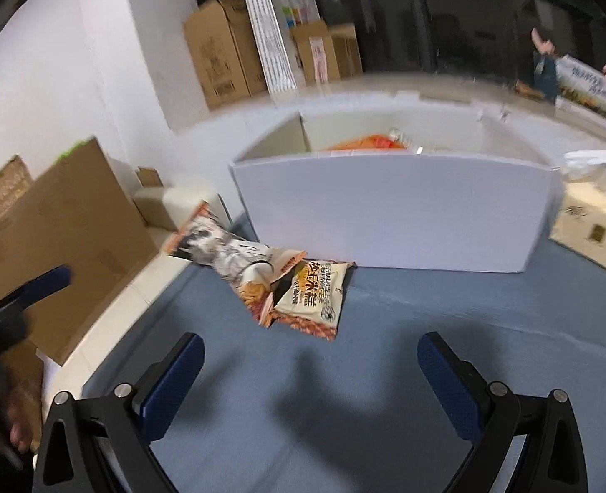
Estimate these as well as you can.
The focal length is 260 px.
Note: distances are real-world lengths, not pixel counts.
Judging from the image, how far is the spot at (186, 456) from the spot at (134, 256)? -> 77.9 centimetres
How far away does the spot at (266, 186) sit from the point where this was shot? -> 21.7 centimetres
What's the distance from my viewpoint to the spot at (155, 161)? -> 90.1 centimetres
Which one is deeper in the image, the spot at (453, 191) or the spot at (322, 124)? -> the spot at (322, 124)
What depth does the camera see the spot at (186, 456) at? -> 13.3 centimetres
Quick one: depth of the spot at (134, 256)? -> 73.3 centimetres
